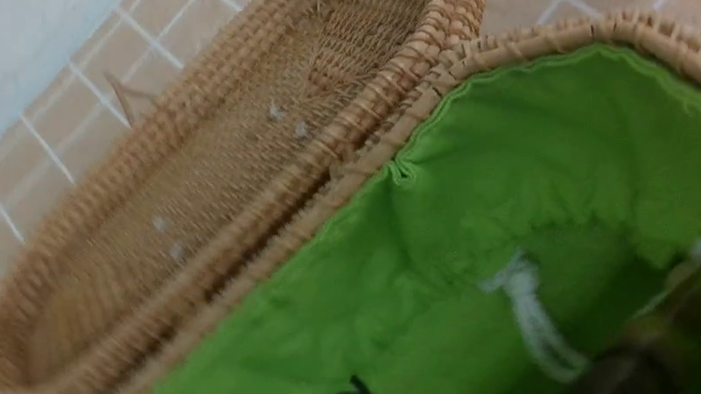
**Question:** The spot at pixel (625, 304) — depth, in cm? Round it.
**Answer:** 28 centimetres

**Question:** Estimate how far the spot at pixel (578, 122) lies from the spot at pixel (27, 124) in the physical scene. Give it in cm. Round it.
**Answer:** 38 centimetres

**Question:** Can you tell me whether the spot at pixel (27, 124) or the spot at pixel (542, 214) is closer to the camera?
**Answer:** the spot at pixel (542, 214)

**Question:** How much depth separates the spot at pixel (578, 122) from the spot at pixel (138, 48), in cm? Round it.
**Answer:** 25 centimetres

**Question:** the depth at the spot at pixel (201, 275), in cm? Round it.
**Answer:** 26 centimetres

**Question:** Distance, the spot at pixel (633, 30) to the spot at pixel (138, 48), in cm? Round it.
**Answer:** 35 centimetres

